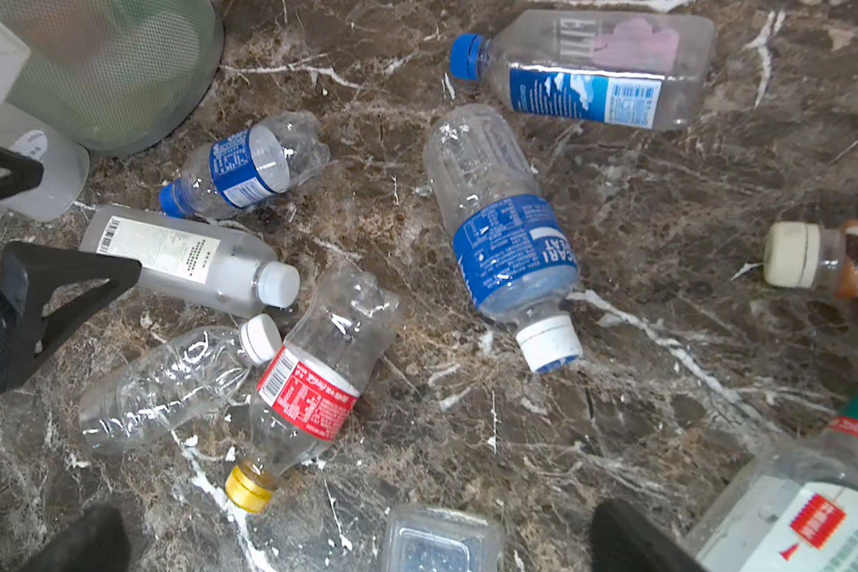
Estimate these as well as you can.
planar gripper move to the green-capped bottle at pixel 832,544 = right by 185 millimeters; down by 89 millimeters
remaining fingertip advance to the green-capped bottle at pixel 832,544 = 55 millimeters
